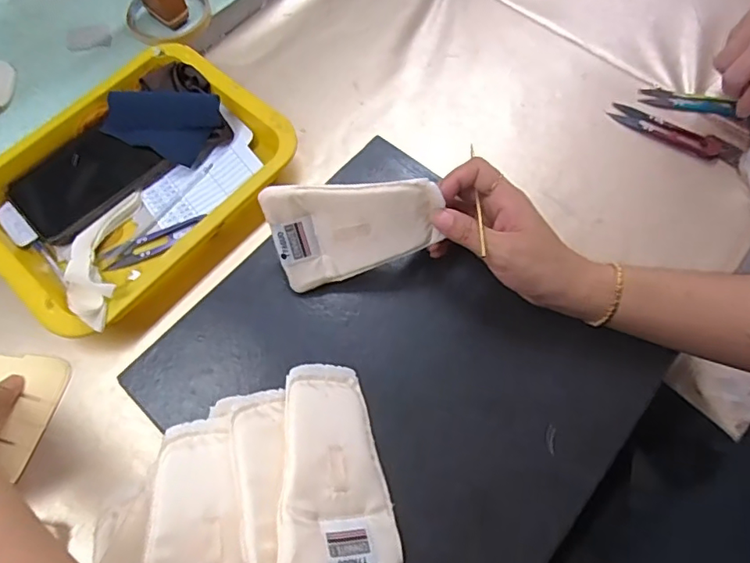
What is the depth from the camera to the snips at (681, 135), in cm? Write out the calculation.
Edge pixels: (607, 113), (740, 157)
Actual size parallel to the image plane ≈ 13.6 cm
Apparent size = sqrt((740 - 607)^2 + (157 - 113)^2) = 140 px
Focal length ≈ 550 px
Depth = focal length * actual size / apparent size = 550 * 13.6 / 140 = 53.4 cm
